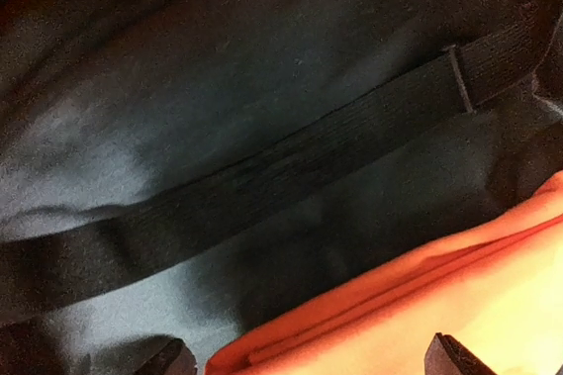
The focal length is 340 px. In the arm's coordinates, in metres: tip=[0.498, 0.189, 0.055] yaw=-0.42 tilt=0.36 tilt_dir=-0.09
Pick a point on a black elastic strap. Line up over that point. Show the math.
Black elastic strap: at (84, 262)
Spot straight below the gripper: (292, 316)
Offset right in the picture ≈ -0.065 m
Offset up in the picture ≈ 0.028 m
Picture right, in the arm's axes = (cos(yaw), sin(yaw)) = (cos(-0.42), sin(-0.42)) = (0.913, -0.408)
Picture up, in the arm's axes = (-sin(yaw), cos(yaw)) = (0.408, 0.913)
Move = offset right × picture right + offset up × picture up = -0.065 × (0.913, -0.408) + 0.028 × (0.408, 0.913) = (-0.048, 0.052) m
New position = tip + move = (0.498, 0.189) + (-0.048, 0.052) = (0.450, 0.241) m
Distance to move = √((-0.048)² + 0.052²) = 0.071 m
Already lined up (within 0.02 m)? 0.071 ≥ 0.02, so no
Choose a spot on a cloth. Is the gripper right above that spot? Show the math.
Cloth: at (496, 285)
Spot straight below the gripper: (292, 316)
Offset right in the picture ≈ 0.078 m
Offset up in the picture ≈ 0.003 m
Picture right, in the arm's axes = (cos(yaw), sin(yaw)) = (cos(-0.42), sin(-0.42)) = (0.913, -0.408)
Picture up, in the arm's axes = (-sin(yaw), cos(yaw)) = (0.408, 0.913)
Move = offset right × picture right + offset up × picture up = 0.078 × (0.913, -0.408) + 0.003 × (0.408, 0.913) = (0.072, -0.029) m
New position = tip + move = (0.498, 0.189) + (0.072, -0.029) = (0.570, 0.160) m
Distance to move = √(0.072² + (-0.029)²) = 0.078 m
Lined up (within 0.02 m)? 0.078 ≥ 0.02, so no
